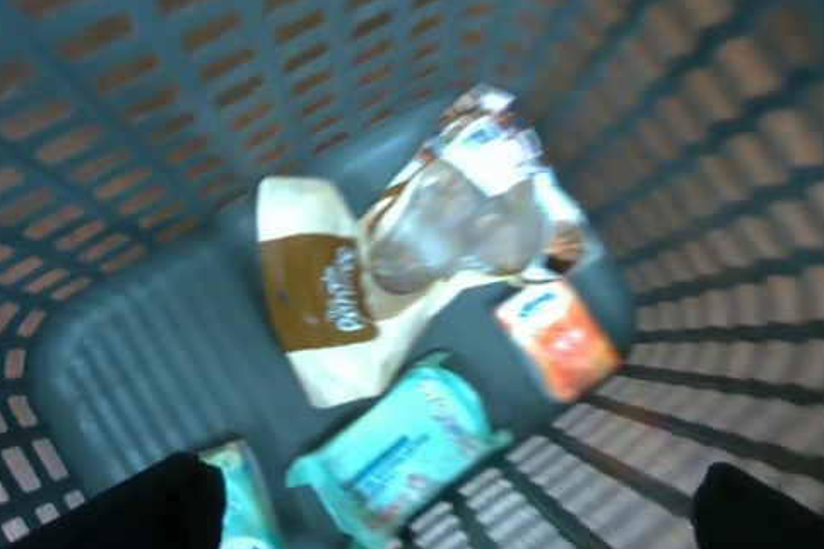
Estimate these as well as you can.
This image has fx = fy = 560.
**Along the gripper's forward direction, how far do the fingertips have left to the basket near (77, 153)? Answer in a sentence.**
The remaining forward travel before the fingers are even with the basket near (77, 153) is 165 millimeters.

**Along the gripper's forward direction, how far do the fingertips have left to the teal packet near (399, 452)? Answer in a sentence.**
The remaining forward travel before the fingers are even with the teal packet near (399, 452) is 190 millimeters.

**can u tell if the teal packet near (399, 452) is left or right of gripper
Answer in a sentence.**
The teal packet near (399, 452) is positioned to the gripper's left.

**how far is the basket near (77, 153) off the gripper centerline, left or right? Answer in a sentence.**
Centering the tool tip on the basket near (77, 153) calls for a sideways translation of 160 millimeters left.

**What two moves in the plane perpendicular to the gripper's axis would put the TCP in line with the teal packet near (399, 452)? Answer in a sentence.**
To center the teal packet near (399, 452) on the tool axis, the gripper moves 34 millimeters left and 165 millimeters down.

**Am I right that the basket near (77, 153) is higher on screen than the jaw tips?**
Yes.

